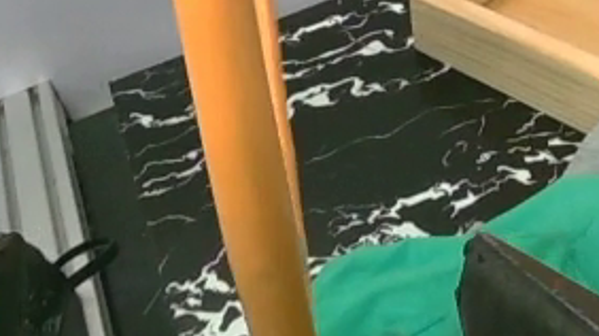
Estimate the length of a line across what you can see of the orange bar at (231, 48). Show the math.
Actual size ≈ 1.1 cm
Opposite edges: (186, 57), (259, 43)
Size in pixels = √((259 − 186)² + (57 − 43)²) = 74 px
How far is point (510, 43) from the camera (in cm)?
52.3
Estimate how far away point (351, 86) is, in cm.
59.7
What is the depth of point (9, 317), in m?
0.139
